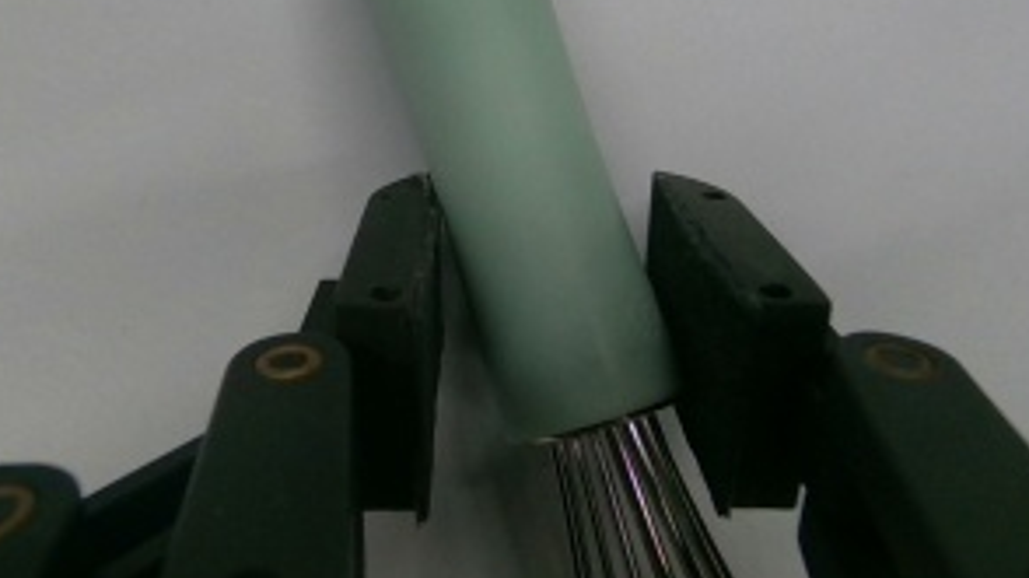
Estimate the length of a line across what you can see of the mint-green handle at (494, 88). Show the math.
Physical size ≈ 1.8 cm
Edges: (415, 115), (568, 64)
Size in the image = √((568 - 415)² + (115 - 64)²) = 161 px
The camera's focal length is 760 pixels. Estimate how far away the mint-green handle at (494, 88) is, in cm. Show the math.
Depth = focal length × physical size / size in the image = 760 × 1.8 / 161 = 8.5 cm
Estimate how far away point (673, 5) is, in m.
0.120
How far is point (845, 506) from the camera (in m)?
0.063
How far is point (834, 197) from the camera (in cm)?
11.4
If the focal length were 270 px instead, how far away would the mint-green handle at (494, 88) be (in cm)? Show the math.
Depth = focal length × physical size / size in the image = 270 × 1.8 / 161 = 3.0 cm
